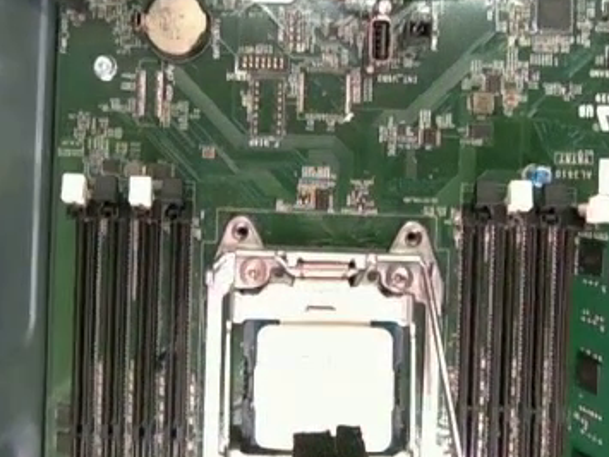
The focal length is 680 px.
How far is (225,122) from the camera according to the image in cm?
22.0

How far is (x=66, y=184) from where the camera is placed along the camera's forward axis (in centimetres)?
20.4

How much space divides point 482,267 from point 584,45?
0.079 meters

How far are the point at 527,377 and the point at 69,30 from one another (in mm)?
186

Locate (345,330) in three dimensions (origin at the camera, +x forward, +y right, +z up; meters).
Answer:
(0.216, 0.013, -0.032)

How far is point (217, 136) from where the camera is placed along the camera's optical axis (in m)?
0.220

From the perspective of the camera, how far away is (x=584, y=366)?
8.20 inches

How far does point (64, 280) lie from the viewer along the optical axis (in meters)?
0.223

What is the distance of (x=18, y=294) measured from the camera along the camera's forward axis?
8.10 inches

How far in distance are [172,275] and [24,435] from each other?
0.069 meters

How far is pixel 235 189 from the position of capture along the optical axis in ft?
0.726

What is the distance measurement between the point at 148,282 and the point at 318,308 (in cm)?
5.5

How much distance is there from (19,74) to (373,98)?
0.110 meters

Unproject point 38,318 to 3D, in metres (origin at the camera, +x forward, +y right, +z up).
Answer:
(0.218, -0.085, -0.029)

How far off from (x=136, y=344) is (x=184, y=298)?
0.072ft

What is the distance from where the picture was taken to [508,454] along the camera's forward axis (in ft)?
0.734

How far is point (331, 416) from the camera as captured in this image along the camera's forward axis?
21.6 centimetres

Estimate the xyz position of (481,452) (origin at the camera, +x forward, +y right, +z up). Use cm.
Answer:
(22.4, 5.7, -7.2)
